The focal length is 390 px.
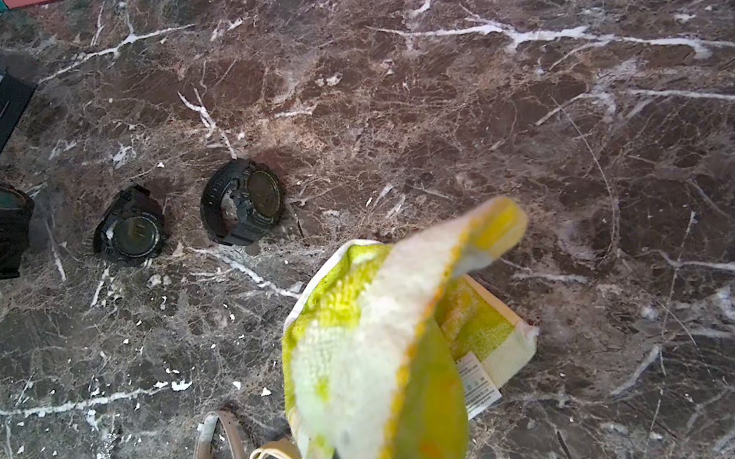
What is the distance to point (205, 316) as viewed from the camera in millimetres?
351

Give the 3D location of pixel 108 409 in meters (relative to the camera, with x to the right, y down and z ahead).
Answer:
(-0.241, 0.156, 0.351)

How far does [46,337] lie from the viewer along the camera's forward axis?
1.301 feet

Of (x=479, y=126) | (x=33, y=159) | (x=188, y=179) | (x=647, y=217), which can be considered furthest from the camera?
(x=33, y=159)

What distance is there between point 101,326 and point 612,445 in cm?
44.2

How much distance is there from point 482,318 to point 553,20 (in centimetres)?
24.5

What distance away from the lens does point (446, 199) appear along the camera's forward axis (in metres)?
0.318

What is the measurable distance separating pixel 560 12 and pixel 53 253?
564 mm

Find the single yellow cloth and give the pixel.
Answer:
(381, 360)

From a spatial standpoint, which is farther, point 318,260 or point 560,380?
point 318,260

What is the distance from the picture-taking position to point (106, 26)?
1.698ft

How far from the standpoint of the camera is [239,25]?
446 millimetres

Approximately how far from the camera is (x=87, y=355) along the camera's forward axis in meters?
0.375

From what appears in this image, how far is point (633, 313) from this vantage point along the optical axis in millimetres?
260

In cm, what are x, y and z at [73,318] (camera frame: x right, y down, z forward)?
(-30.5, 8.7, 39.3)

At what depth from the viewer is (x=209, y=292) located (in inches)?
14.02

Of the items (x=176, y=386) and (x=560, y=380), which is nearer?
(x=560, y=380)

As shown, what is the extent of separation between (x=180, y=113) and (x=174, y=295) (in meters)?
0.195
